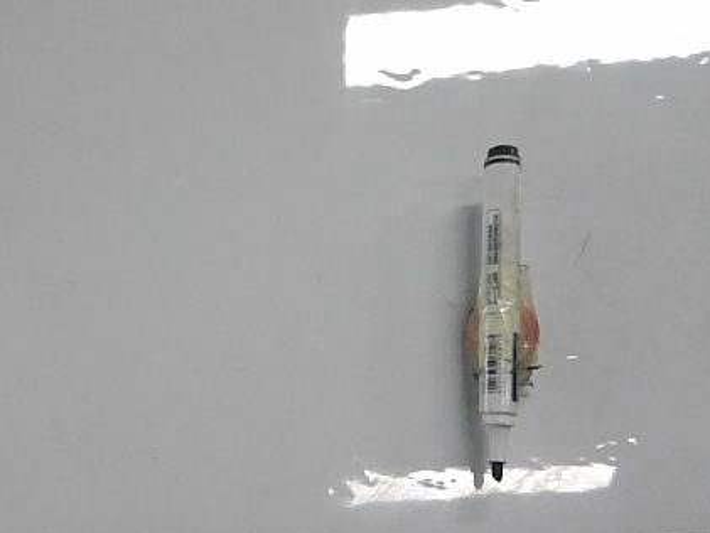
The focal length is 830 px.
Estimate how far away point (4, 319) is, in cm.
35.2
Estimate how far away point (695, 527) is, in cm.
33.4
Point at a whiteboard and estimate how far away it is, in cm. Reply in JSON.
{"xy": [115, 270], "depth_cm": 35.7}
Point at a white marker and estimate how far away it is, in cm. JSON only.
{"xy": [501, 287], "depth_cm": 33.0}
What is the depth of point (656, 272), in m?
0.359
